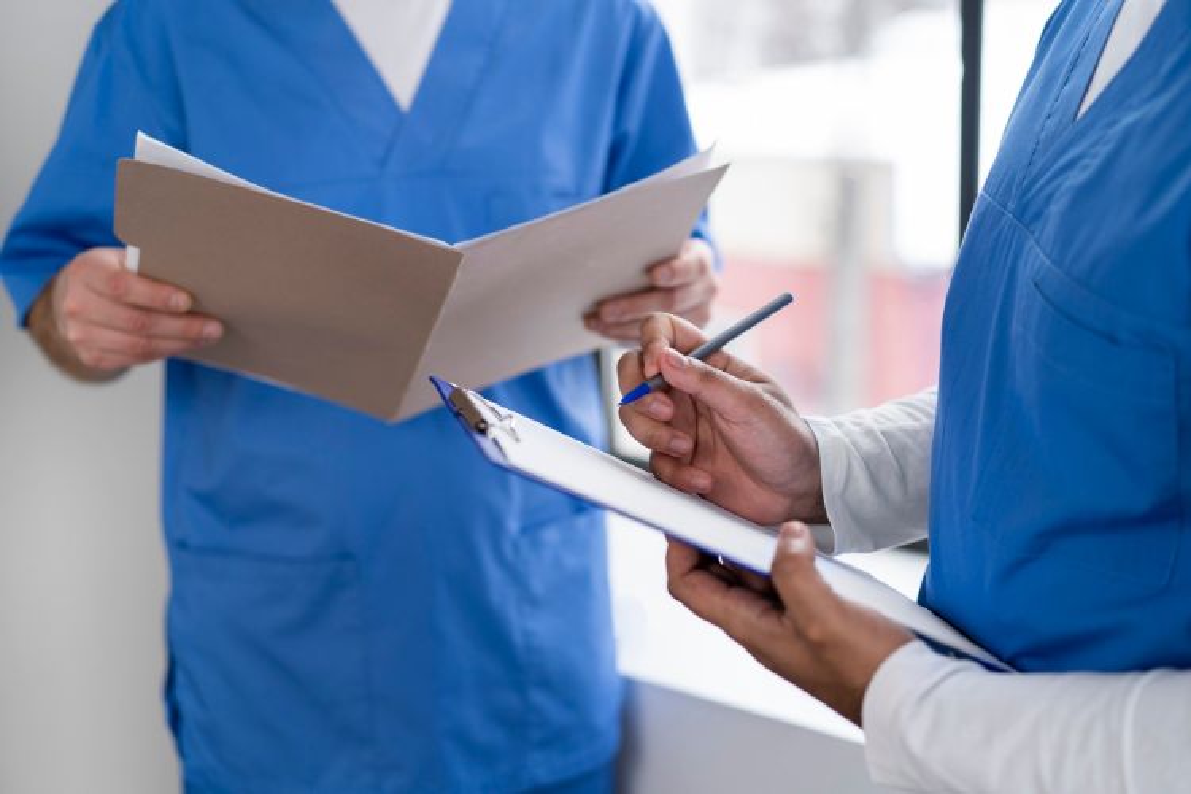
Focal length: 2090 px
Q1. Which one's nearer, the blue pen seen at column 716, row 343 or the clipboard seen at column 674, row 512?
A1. The clipboard is in front.

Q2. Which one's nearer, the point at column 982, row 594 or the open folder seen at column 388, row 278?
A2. The point at column 982, row 594 is in front.

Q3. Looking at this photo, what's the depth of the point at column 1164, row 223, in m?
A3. It's 0.985 m away.

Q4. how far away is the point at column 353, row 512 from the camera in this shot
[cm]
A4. 155.1 cm from the camera.

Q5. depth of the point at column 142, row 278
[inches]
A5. About 54.6 in from the camera.

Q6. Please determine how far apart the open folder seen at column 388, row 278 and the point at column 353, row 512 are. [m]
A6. Around 0.288 m, point to point.

